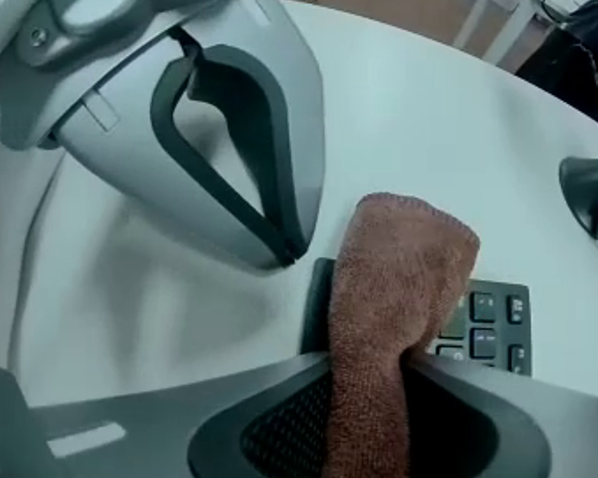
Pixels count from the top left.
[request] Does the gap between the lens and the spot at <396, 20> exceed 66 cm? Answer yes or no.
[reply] yes
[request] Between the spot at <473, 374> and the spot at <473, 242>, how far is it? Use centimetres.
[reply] 6.1 cm
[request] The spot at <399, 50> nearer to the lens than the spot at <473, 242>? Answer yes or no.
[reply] no
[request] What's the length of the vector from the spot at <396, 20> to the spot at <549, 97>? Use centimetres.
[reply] 175.7 cm
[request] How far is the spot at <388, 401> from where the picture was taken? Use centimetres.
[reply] 7.8 cm
